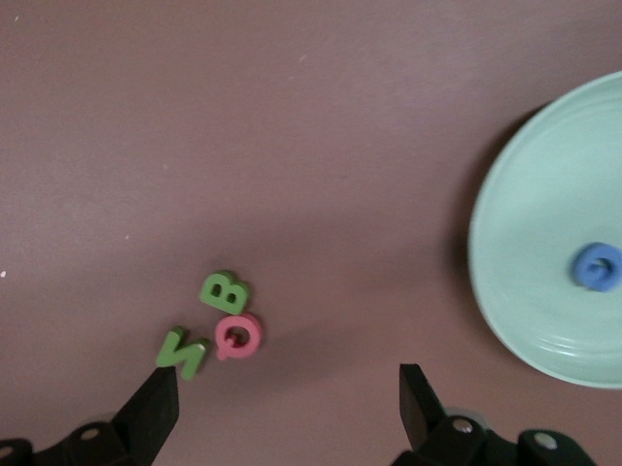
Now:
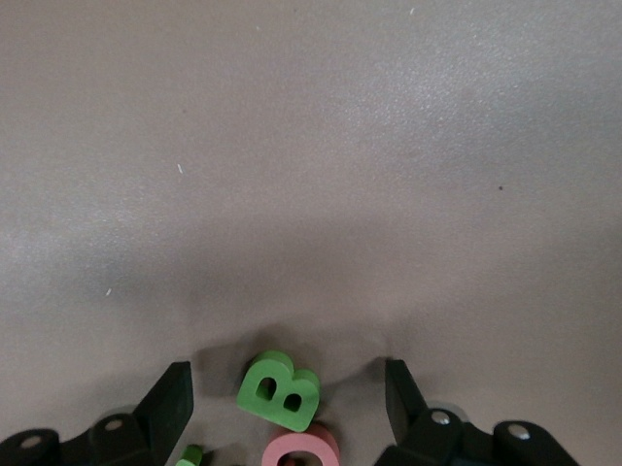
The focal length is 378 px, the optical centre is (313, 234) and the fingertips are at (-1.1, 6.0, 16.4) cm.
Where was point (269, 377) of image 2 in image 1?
[217, 283]
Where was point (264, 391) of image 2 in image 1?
[215, 291]
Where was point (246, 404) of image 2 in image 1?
[205, 299]
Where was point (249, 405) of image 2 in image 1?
[207, 300]
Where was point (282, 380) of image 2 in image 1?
[224, 285]
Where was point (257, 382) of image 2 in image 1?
[210, 287]
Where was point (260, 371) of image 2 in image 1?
[212, 280]
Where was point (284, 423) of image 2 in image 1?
[226, 310]
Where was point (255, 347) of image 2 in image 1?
[210, 268]
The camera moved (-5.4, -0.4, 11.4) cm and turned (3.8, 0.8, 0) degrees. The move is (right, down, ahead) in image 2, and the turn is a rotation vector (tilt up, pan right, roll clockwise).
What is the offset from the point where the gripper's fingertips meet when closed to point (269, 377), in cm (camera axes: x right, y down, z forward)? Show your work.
Match in image 1: (217, 283)
Lens distortion: small
Without the rotation = (217, 283) rotated by (-3.8, -0.8, 0) degrees = (210, 309)
Disparity in y = 309 − 377 = -68 px
Pixels from centre = 309 − 234 = 75 px
Depth = (focal length × move down − pixels from centre × move ahead) / disparity = (378 × (-0.4) − 75 × 11.4) / (-68) = (-151.2 − 855) / (-68) = -1006.2 / (-68) = 14.8 cm
Right of the camera = (x − centre x) × depth / focal length = (269 − 313) × 14.8 / 378 = -1.7 cm
Down from the camera = (y − centre y) × depth / focal length = (377 − 234) × 14.8 / 378 = 5.6 cm
From the fingertips = (right, down, depth) − fingertips = (-1.7, 5.6, 14.8) − (-1.1, 6.0, 16.4) = (-0.6, -0.4, -1.6) cm
Would closing now pinch that exact spot? yes
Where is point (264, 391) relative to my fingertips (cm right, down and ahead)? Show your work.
Match in image 1: (215, 291)
Lens distortion: small
Without the rotation = (215, 291) rotated by (-3.8, -0.8, 0) degrees = (208, 317)
Disparity in y = 317 − 391 = -74 px
Pixels from centre = 317 − 234 = 83 px
Depth = (focal length × move down − pixels from centre × move ahead) / disparity = (378 × (-0.4) − 83 × 11.4) / (-74) = (-151.2 − 946.2) / (-74) = -1097.4 / (-74) = 14.8 cm
Right of the camera = (x − centre x) × depth / focal length = (264 − 313) × 14.8 / 378 = -1.9 cm
Down from the camera = (y − centre y) × depth / focal length = (391 − 234) × 14.8 / 378 = 6.1 cm
From the fingertips = (right, down, depth) − fingertips = (-1.9, 6.1, 14.8) − (-1.1, 6.0, 16.4) = (-0.8, 0.1, -1.6) cm
Would closing now pinch that exact spot? yes
